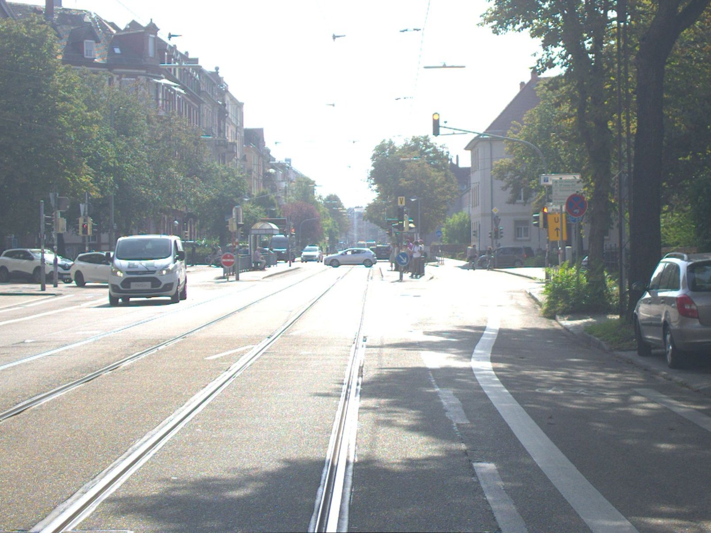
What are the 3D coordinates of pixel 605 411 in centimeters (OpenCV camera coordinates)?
(238, 138, 1452)

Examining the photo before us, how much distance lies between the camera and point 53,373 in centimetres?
1852

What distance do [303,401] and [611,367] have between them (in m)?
7.04

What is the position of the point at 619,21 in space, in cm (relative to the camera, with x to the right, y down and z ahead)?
(558, -514, 3220)

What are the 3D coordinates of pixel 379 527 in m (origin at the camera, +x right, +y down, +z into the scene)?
(0.13, 1.41, 8.30)

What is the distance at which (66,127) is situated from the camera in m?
77.2

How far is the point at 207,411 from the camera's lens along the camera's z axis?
13.8m

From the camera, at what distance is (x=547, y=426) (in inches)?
511

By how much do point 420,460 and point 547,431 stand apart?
7.14 ft

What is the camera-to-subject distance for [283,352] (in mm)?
21875

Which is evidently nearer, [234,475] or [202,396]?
[234,475]

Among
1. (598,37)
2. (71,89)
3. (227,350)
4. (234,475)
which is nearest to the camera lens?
(234,475)

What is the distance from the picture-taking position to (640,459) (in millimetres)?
11211

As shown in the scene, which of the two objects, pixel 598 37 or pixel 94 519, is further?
pixel 598 37

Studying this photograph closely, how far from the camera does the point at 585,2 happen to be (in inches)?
1305

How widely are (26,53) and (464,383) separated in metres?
64.8

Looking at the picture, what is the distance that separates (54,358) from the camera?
832 inches

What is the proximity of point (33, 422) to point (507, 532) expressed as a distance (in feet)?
20.5

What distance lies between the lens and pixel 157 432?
41.1ft

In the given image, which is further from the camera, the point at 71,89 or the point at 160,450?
the point at 71,89

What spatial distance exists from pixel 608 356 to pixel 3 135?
59.9 m

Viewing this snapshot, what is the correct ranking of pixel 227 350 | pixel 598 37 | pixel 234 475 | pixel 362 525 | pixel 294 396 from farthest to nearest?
pixel 598 37, pixel 227 350, pixel 294 396, pixel 234 475, pixel 362 525

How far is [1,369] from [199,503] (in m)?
10.9
